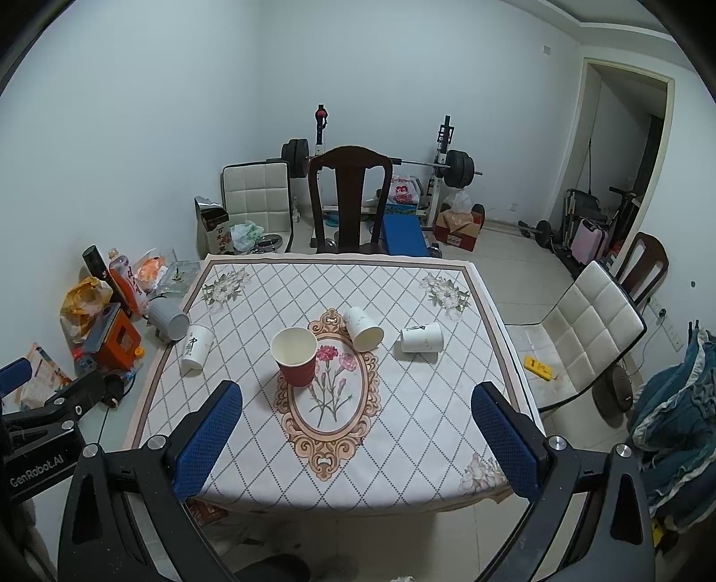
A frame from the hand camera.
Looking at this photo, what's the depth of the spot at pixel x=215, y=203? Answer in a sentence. I'd say 1.28 metres.
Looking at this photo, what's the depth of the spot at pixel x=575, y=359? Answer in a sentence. I'd say 0.84 metres.
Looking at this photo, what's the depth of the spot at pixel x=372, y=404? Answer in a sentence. I'd say 0.51 metres.
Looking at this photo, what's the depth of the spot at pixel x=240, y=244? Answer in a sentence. I'd say 1.29 metres.
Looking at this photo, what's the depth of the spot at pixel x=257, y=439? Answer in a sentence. I'd say 0.44 metres.
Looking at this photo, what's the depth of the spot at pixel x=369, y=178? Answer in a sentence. I'd say 2.20 metres.
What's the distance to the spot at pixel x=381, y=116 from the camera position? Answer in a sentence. It's 1.84 metres away.
